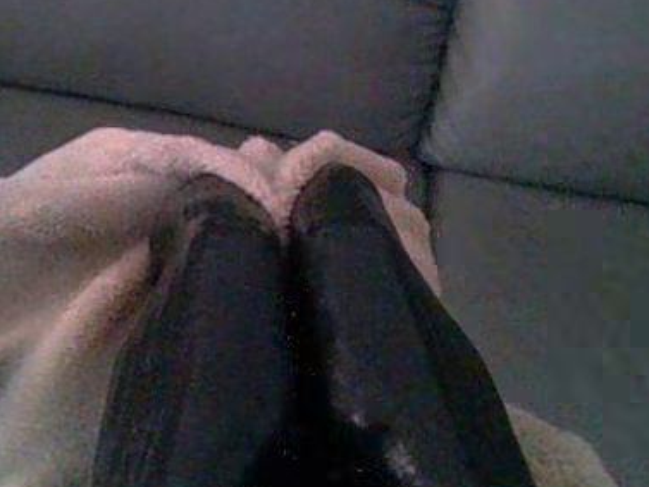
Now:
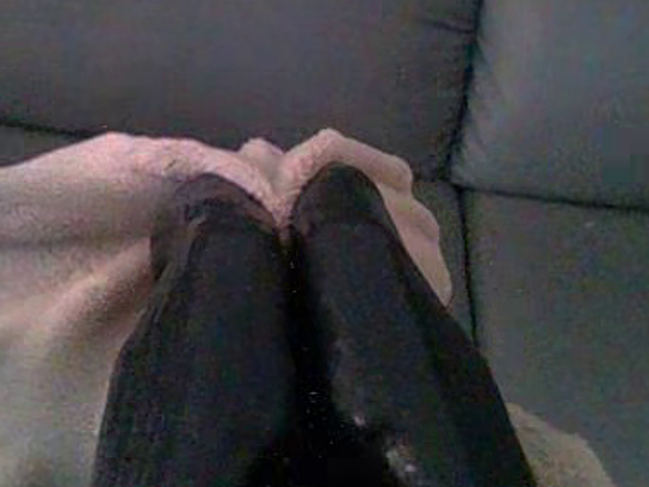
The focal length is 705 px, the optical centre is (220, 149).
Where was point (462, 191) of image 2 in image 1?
[431, 170]
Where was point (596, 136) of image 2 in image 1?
[565, 120]
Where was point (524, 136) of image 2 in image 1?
[494, 117]
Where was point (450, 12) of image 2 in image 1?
out of view
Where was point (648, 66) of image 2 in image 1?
[620, 51]
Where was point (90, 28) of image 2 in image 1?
out of view
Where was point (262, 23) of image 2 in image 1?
out of view
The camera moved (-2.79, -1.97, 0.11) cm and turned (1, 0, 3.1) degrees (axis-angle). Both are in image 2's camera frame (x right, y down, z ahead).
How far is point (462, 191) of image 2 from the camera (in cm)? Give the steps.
Same point in image 1: (431, 170)
Lens distortion: small
With the camera's turn undone = (431, 170) rotated by (-1, 0, -3.1) degrees = (432, 171)
Shift in x = 432 − 462 = -30 px
Pixels from centre = 432 − 220 = 212 px
Depth = (focal length × move right − pixels from centre × move ahead) / shift = (705 × (-2.79) − 212 × 0.11) / (-30) = (-1966.95 − 23.32) / (-30) = -1990.27 / (-30) = 66.3 cm
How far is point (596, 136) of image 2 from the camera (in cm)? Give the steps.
Same point in image 1: (565, 120)
Lens distortion: small
With the camera's turn undone = (565, 120) rotated by (-1, 0, -3.1) degrees = (563, 114)
Shift in x = 563 − 596 = -33 px
Pixels from centre = 563 − 220 = 343 px
Depth = (focal length × move right − pixels from centre × move ahead) / shift = (705 × (-2.79) − 343 × 0.11) / (-33) = (-1966.95 − 37.73) / (-33) = -2004.68 / (-33) = 60.7 cm
